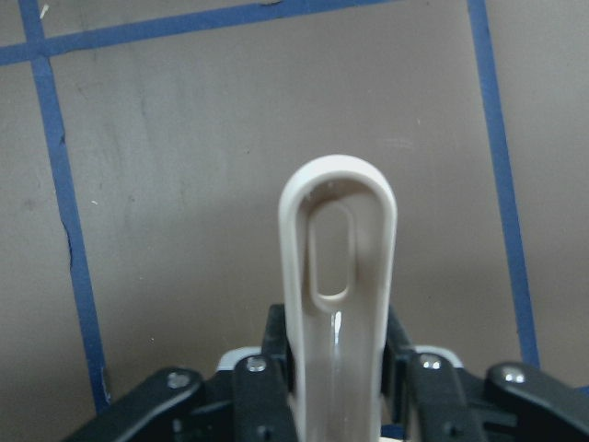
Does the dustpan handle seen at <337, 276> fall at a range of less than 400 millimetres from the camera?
yes
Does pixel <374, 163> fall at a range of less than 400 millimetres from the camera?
yes
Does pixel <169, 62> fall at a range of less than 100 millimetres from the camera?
no
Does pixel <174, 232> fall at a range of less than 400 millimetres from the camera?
yes
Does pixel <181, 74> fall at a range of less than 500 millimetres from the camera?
yes
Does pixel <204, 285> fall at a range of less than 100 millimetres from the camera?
no
